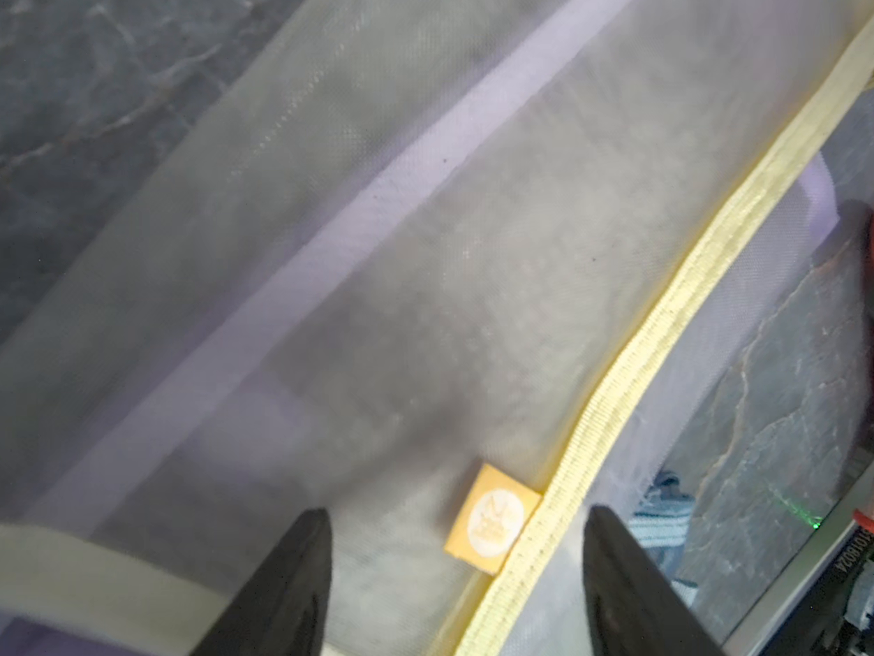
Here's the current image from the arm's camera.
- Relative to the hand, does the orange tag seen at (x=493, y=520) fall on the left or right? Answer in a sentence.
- In the photo, the orange tag seen at (x=493, y=520) is found to the right of the gripper.
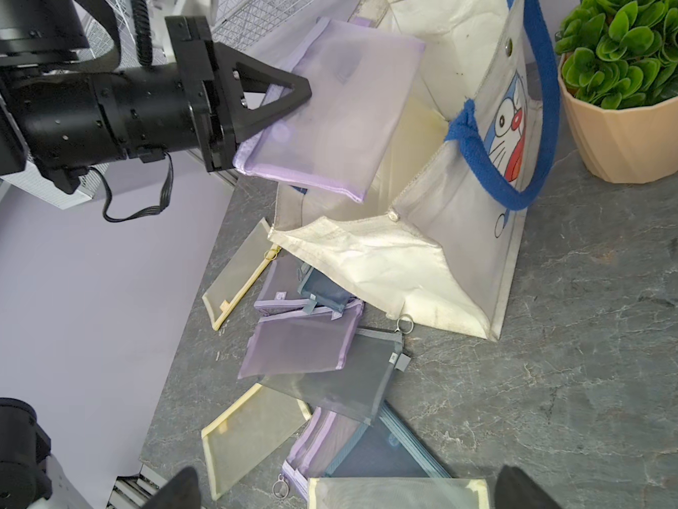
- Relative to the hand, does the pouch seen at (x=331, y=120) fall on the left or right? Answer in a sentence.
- In the photo, the pouch seen at (x=331, y=120) is found to the left of the gripper.
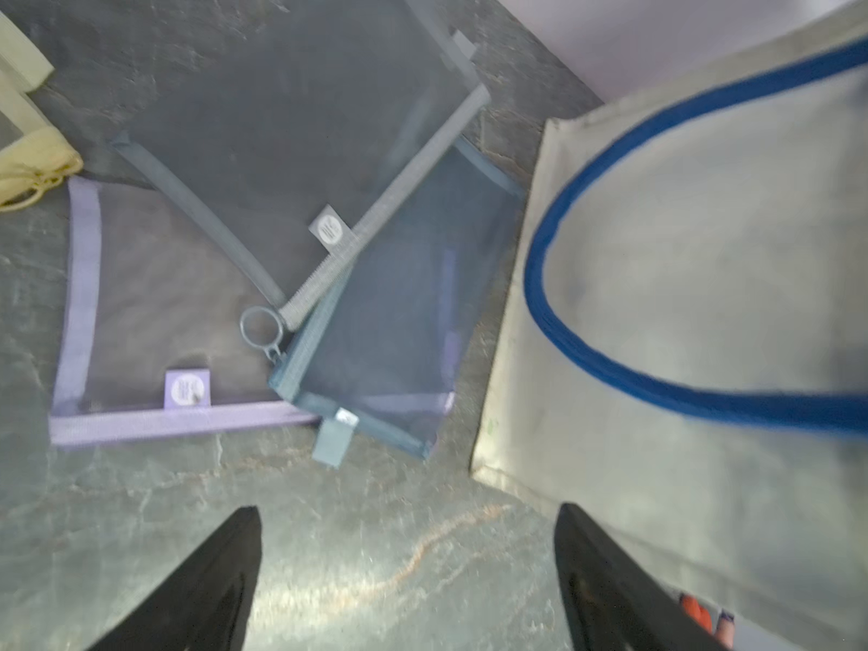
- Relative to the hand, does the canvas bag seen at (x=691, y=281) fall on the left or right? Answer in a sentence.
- In the photo, the canvas bag seen at (x=691, y=281) is found to the right of the gripper.
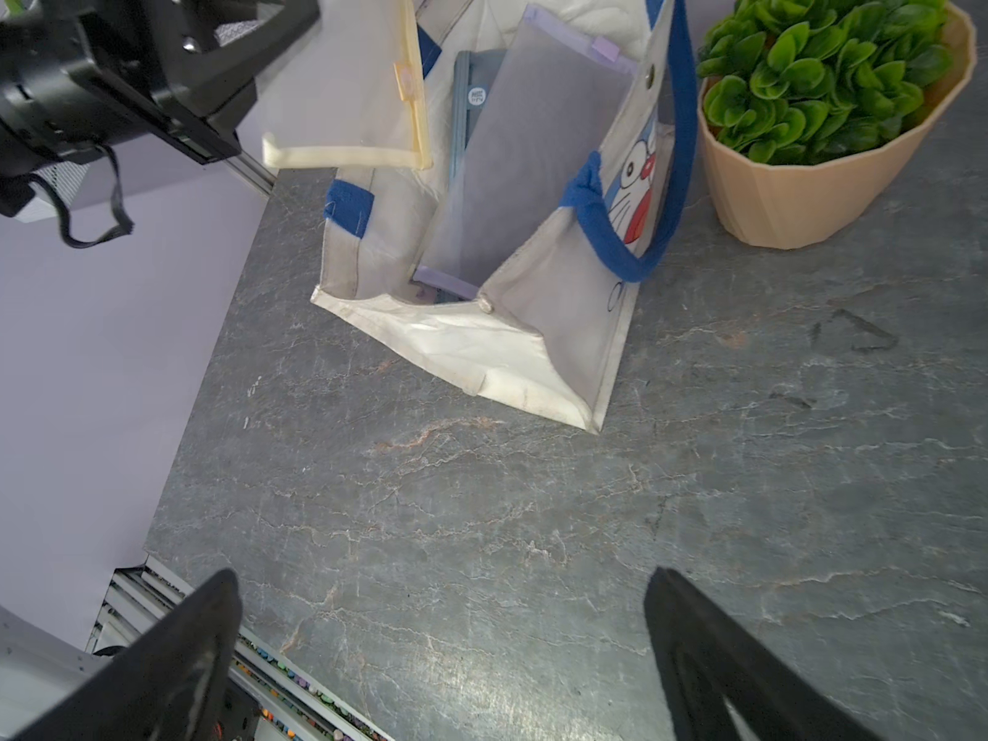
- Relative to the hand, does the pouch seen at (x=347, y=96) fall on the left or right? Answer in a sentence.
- In the photo, the pouch seen at (x=347, y=96) is found to the left of the gripper.
